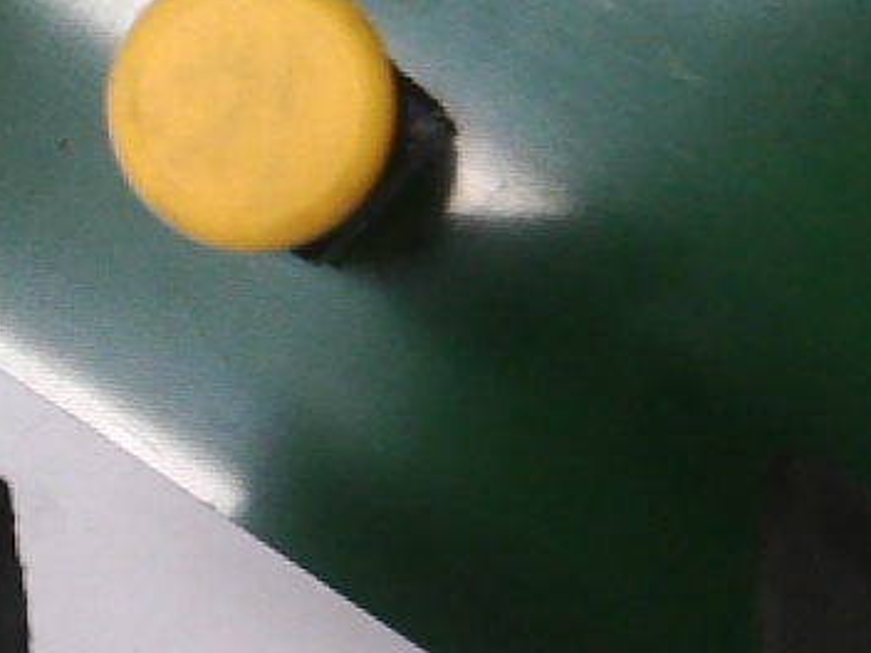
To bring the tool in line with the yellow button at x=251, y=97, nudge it left.
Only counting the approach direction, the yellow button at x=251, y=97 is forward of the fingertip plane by 1.2 in.
